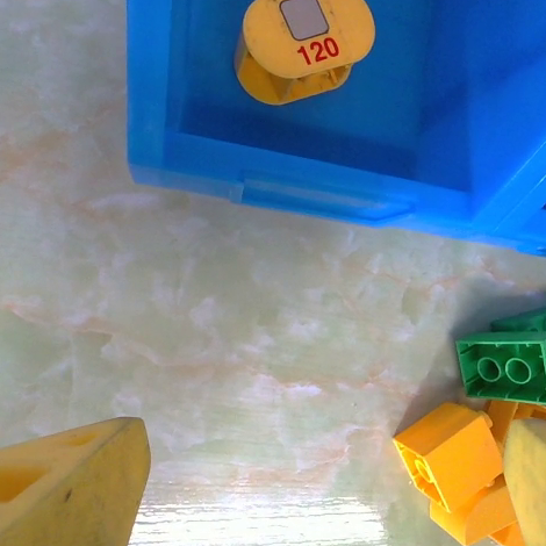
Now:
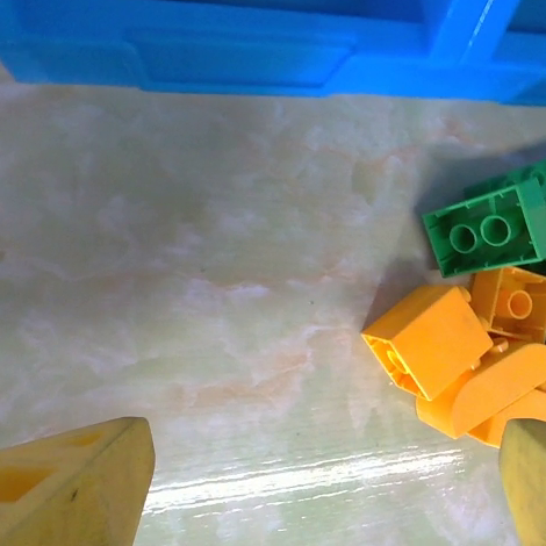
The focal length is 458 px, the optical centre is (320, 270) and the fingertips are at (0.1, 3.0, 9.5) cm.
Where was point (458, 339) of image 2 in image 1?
[478, 460]
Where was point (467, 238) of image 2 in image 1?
[492, 370]
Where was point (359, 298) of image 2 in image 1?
[394, 405]
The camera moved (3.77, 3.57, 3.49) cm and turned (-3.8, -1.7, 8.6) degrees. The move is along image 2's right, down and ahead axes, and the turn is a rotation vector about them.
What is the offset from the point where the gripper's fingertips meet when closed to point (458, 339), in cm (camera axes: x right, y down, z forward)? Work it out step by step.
Same point in image 1: (478, 460)
Lens distortion: small
Without the rotation = (478, 460) rotated by (3.8, 1.7, -8.6) degrees = (514, 401)
Parallax in y = 401 − 339 = 62 px
Pixels from centre = 401 − 270 = 131 px
Depth = (focal length × move down − pixels from centre × move ahead) / parallax = (458 × 3.57 − 131 × 3.49) / 62 = (1635.06 − 457.19) / 62 = 1177.87 / 62 = 19.0 cm
Right of the camera = (x − centre x) × depth / focal length = (458 − 320) × 19.0 / 458 = 5.7 cm
Down from the camera = (y − centre y) × depth / focal length = (339 − 270) × 19.0 / 458 = 2.9 cm
Offset = (right, down, depth) − fingertips = (5.7, 2.9, 19.0) − (0.1, 3.0, 9.5) = (5.6, -0.1, 9.5) cm
Would closing now pinch that exact spot? no
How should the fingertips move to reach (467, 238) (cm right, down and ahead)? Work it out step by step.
Same point in image 1: (492, 370)
Lens distortion: small
Without the rotation = (492, 370) rotated by (3.8, 1.7, -8.6) degrees = (517, 312)
Parallax in y = 312 − 238 = 74 px
Pixels from centre = 312 − 270 = 42 px
Depth = (focal length × move down − pixels from centre × move ahead) / parallax = (458 × 3.57 − 42 × 3.49) / 74 = (1635.06 − 146.58) / 74 = 1488.48 / 74 = 20.1 cm
Right of the camera = (x − centre x) × depth / focal length = (467 − 320) × 20.1 / 458 = 6.5 cm
Down from the camera = (y − centre y) × depth / focal length = (238 − 270) × 20.1 / 458 = -1.4 cm
Offset = (right, down, depth) − fingertips = (6.5, -1.4, 20.1) − (0.1, 3.0, 9.5) = (6.4, -4.4, 10.6) cm
Would closing now pinch that exact spot? no
